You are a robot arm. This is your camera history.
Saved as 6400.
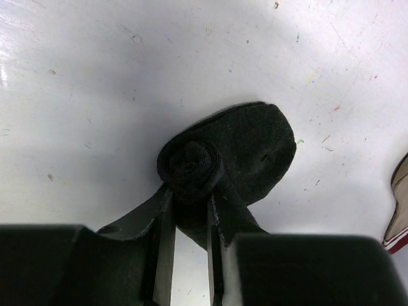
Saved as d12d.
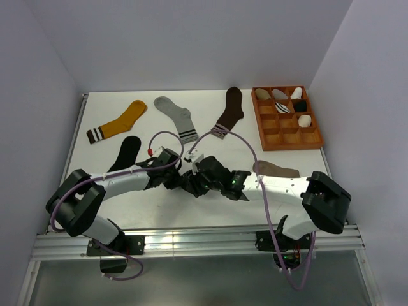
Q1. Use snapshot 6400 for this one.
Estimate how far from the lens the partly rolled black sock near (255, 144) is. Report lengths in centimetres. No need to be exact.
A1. 15

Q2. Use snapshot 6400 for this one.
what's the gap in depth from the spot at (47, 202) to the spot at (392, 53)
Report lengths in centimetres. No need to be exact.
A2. 7

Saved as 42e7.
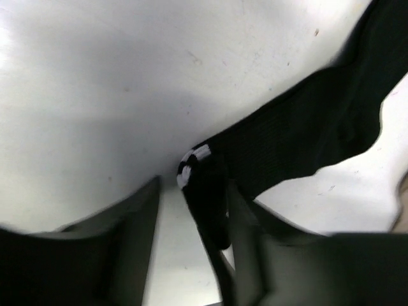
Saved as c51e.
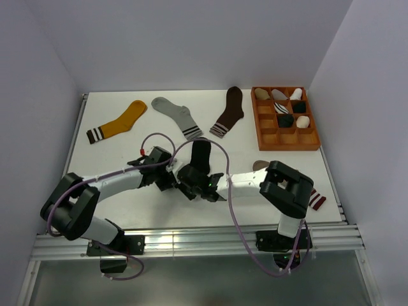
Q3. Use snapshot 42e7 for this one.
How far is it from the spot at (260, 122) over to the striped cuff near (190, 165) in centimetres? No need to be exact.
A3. 5

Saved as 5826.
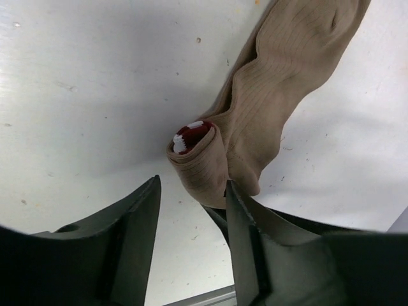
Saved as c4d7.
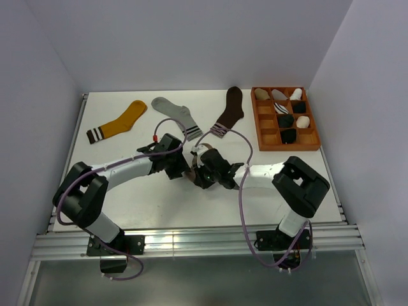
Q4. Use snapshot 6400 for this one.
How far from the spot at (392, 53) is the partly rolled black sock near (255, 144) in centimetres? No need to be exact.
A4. 14

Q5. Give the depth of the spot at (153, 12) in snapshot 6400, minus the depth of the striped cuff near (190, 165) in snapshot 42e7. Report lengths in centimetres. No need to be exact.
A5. -5

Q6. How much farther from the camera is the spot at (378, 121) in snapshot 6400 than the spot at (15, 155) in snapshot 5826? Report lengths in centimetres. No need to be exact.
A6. 10

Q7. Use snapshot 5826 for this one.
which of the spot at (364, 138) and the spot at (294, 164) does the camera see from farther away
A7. spot at (364, 138)

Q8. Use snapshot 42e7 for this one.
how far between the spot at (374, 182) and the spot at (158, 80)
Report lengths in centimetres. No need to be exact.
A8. 30

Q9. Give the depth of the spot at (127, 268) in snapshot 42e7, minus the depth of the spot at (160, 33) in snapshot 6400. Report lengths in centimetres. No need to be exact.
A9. -2

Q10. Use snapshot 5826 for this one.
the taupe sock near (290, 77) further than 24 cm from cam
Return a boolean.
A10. False

